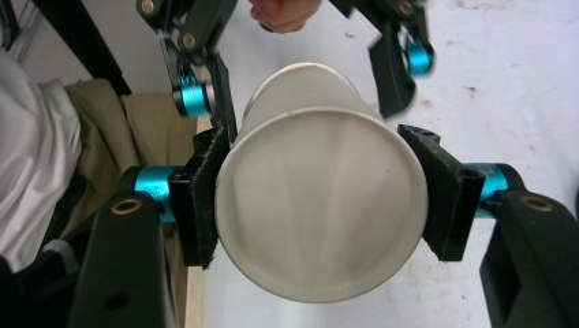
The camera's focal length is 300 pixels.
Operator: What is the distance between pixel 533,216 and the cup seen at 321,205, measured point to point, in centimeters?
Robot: 4.8 centimeters.
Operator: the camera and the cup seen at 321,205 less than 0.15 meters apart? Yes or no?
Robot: Yes.
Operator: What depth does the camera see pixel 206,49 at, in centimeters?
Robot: 13.6 centimeters.
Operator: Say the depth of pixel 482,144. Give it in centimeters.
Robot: 26.9 centimeters.
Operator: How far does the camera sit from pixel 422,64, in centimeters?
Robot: 14.6 centimeters.
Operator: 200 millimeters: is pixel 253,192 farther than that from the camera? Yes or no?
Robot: No.
